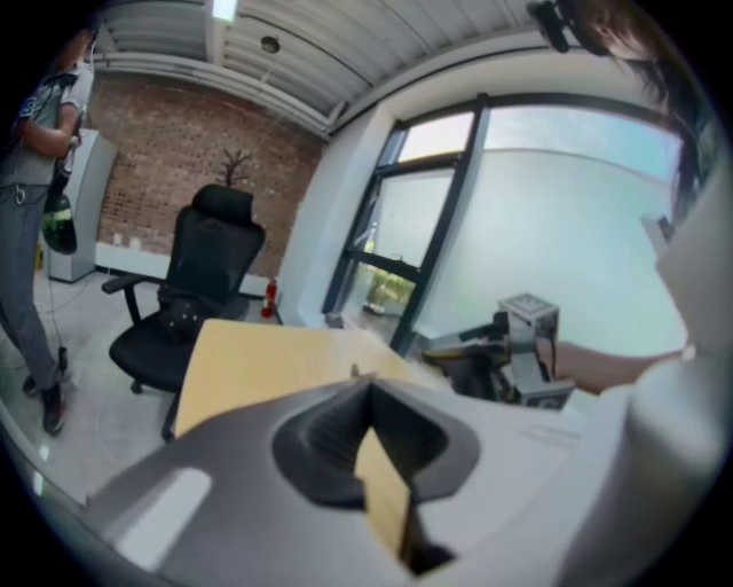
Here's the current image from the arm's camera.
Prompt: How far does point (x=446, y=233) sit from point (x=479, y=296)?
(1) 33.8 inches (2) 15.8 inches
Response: (2)

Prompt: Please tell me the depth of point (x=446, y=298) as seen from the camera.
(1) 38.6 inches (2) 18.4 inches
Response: (1)

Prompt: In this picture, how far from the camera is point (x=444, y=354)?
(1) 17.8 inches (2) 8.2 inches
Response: (2)

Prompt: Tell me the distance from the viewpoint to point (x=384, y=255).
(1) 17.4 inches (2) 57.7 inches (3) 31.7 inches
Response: (2)

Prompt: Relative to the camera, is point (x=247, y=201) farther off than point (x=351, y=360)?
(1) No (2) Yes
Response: (2)

